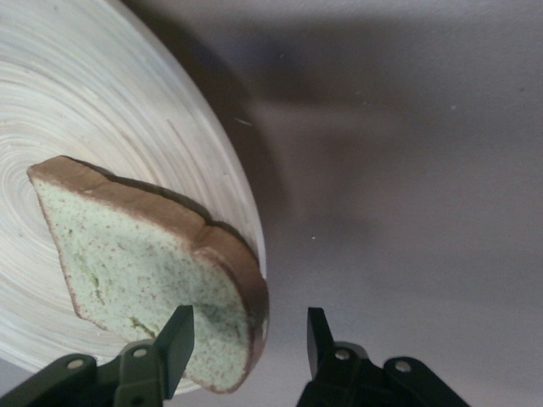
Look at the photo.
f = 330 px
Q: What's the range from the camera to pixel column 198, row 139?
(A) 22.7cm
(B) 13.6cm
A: (B) 13.6cm
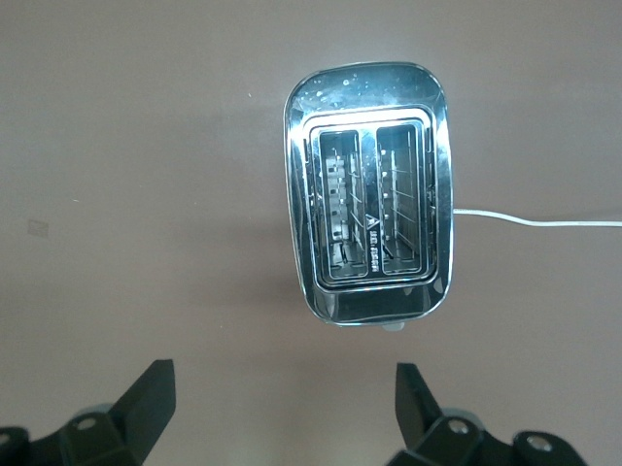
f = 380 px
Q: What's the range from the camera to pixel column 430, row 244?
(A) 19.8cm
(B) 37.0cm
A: (B) 37.0cm
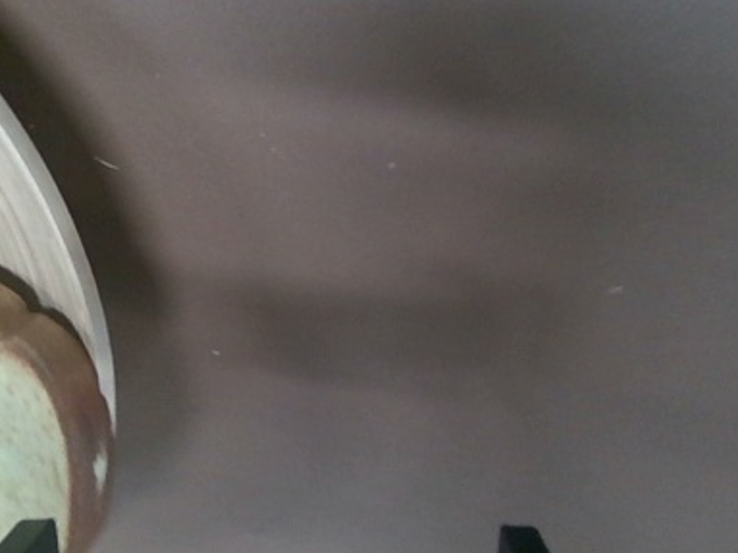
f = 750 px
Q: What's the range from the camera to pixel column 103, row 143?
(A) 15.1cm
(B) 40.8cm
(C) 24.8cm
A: (C) 24.8cm
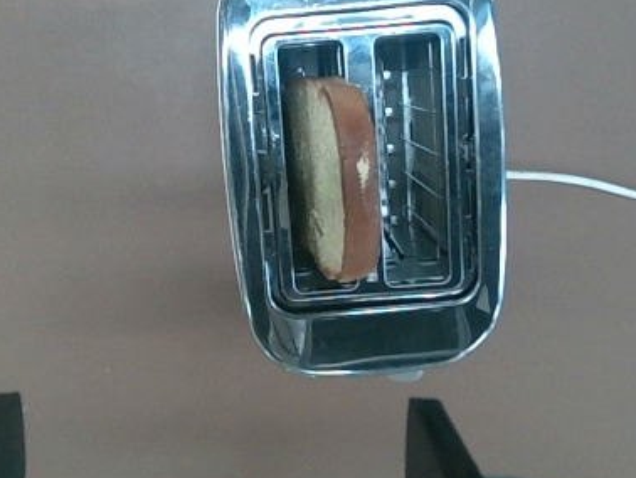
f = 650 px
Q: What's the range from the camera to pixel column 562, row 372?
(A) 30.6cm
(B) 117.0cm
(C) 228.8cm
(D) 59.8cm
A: (D) 59.8cm
